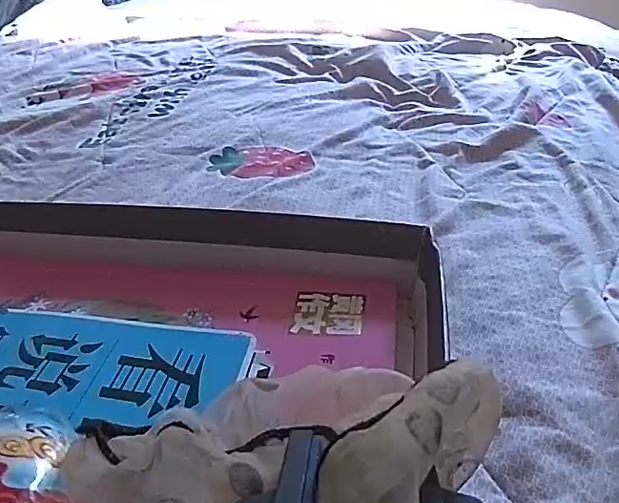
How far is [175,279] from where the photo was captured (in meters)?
0.28

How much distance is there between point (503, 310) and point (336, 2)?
928 mm

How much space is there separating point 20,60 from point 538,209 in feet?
2.15

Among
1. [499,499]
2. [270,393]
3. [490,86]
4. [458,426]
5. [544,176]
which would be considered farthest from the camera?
[490,86]

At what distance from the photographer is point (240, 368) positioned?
0.738 ft

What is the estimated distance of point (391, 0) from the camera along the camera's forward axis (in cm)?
110.1

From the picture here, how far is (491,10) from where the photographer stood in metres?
1.09

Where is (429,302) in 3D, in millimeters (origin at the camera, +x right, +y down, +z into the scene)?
(48, 20, 228)

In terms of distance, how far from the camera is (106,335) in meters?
0.24

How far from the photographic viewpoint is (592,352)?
9.10 inches

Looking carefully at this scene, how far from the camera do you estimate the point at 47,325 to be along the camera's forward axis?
248mm

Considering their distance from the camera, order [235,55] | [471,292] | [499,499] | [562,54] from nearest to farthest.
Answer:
[499,499]
[471,292]
[235,55]
[562,54]

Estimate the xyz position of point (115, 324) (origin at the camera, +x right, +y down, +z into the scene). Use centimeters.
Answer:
(-8.6, 3.1, 24.9)

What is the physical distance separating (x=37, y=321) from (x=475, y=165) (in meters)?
0.32

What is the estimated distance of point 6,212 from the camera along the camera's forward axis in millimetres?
305

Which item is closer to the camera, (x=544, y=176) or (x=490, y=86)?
(x=544, y=176)

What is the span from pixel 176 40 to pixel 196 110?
0.30 meters

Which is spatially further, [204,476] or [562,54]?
[562,54]

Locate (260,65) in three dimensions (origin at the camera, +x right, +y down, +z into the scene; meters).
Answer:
(-0.057, -0.209, 0.636)

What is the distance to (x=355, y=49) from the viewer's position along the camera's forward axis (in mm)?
644

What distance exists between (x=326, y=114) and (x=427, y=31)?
380 mm

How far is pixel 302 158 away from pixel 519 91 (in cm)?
29.8
